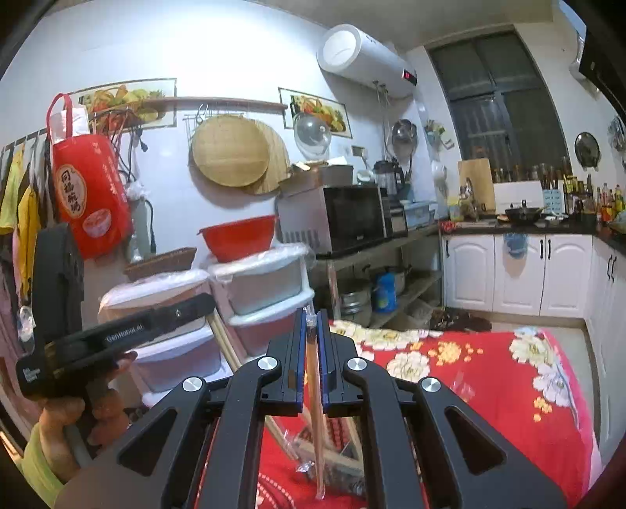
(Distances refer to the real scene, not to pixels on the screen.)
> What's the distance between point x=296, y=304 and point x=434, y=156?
1859 millimeters
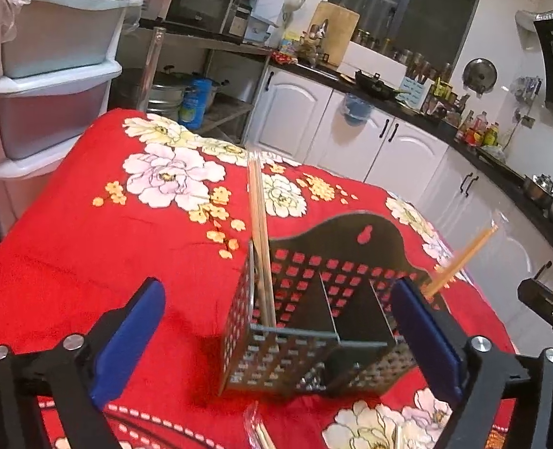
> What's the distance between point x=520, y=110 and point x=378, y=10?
1347 millimeters
